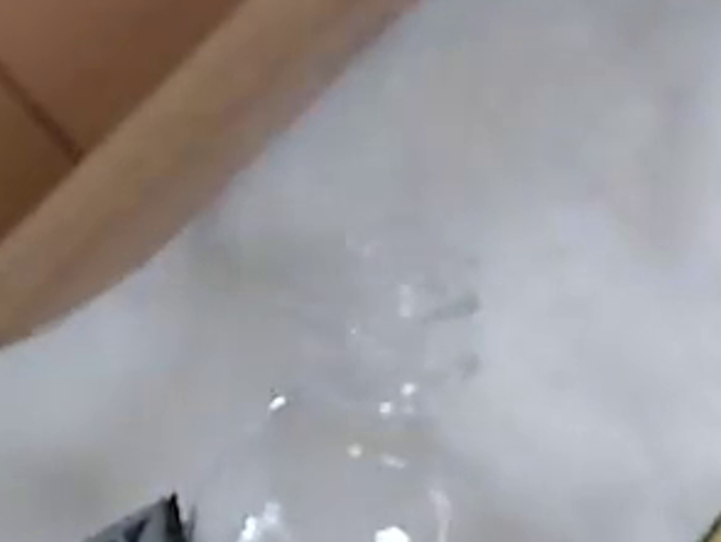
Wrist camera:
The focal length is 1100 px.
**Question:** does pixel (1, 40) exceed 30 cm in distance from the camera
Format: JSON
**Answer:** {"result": false}

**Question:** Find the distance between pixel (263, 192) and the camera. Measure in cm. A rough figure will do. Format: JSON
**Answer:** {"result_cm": 13}

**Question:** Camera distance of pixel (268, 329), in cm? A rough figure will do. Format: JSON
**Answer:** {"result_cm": 14}

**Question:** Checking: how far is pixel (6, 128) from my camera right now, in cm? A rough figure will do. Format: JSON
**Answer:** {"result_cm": 12}

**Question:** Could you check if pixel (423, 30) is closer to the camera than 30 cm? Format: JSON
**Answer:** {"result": true}

